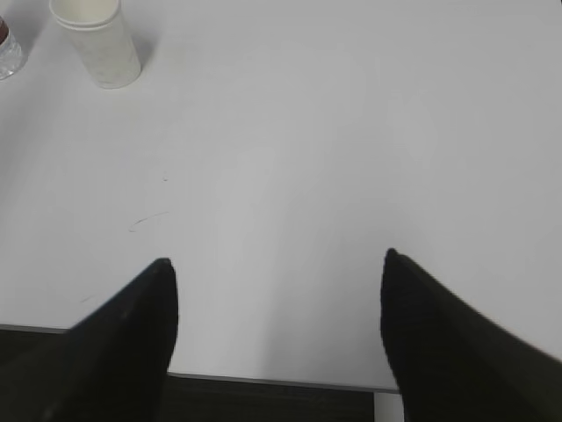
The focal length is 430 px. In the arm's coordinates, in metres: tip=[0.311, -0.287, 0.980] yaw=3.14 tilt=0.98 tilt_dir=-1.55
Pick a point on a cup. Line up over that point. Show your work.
Cup: pixel (98, 40)
Where the gripper would land: (284, 391)
Offset right in the image ~ -0.168 m
Offset up in the image ~ 0.303 m
Image right, in the arm's axes = (cos(yaw), sin(yaw)) = (cos(3.14), sin(3.14)) = (-1.000, 0.002)
Image up, in the arm's axes = (-sin(yaw), cos(yaw)) = (-0.002, -1.000)
Move = offset right * image right + offset up * image up = -0.168 * (-1.000, 0.002) + 0.303 * (-0.002, -1.000) = (0.167, -0.303) m
Goal = tip + move = (0.311, -0.287) + (0.167, -0.303) = (0.478, -0.590) m
Distance to move = sqrt(0.167**2 + (-0.303)**2) = 0.346 m
Lined up before moving (within 0.02 m)? 0.346 >= 0.02, so no
